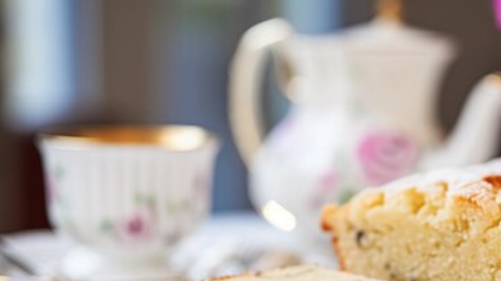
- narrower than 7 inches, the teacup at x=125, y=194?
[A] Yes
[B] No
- A
